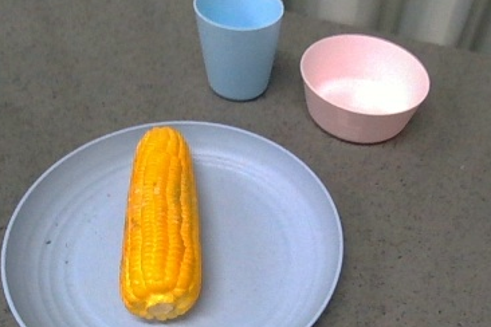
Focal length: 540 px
Q1. the corn, width
A1. About 0.047 m.

Q2. How far from the corn at column 161, row 259 is the plate at column 271, row 224?
A2. ~0.104 m

